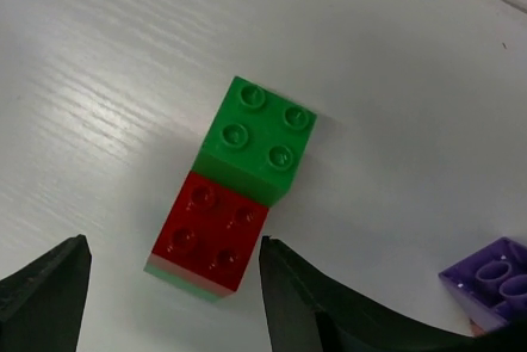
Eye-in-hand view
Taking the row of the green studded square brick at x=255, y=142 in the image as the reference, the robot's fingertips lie below it.
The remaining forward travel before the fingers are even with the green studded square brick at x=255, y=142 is 29 millimetres.
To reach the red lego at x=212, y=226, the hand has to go right.
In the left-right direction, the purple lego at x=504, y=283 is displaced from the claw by 120 millimetres right.
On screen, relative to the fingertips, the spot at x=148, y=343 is lower.
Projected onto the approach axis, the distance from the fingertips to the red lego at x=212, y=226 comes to 15 millimetres.
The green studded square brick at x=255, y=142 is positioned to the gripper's right.
